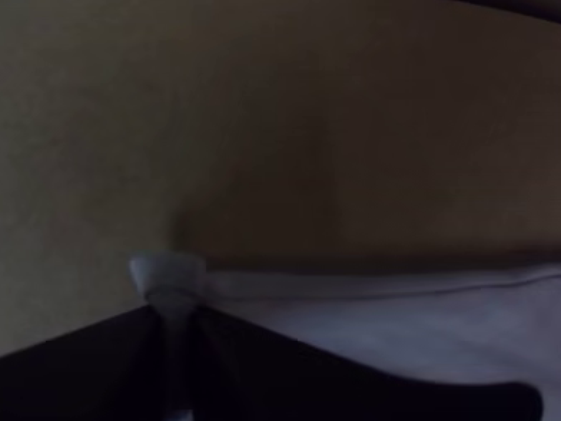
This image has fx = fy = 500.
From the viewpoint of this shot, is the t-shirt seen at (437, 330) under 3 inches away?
No

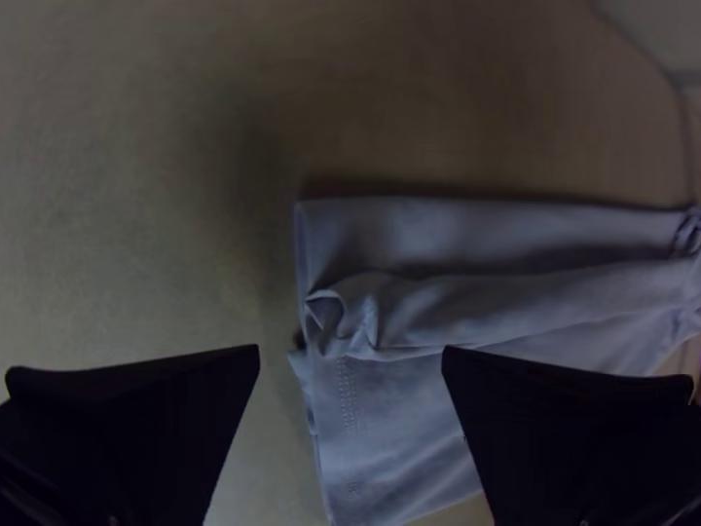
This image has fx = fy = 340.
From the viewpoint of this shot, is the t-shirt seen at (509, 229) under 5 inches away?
No

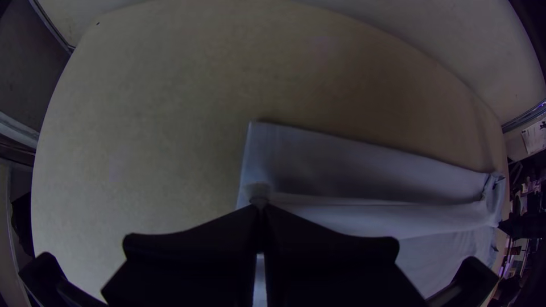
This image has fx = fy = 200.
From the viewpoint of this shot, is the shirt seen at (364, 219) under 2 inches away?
No

